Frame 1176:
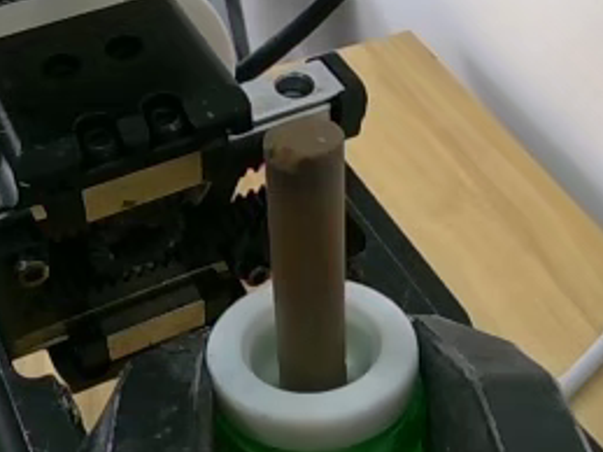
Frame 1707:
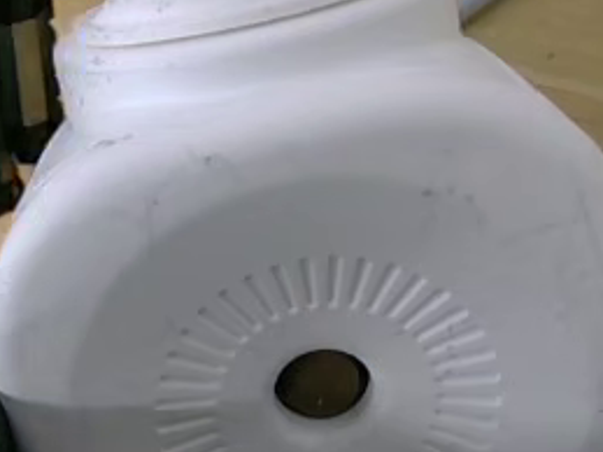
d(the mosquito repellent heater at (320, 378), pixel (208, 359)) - 1.0 centimeters
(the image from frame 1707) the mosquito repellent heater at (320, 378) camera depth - 8.0 centimeters
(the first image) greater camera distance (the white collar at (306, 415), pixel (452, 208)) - pixel (452, 208)
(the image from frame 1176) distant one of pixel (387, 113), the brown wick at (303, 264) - pixel (387, 113)
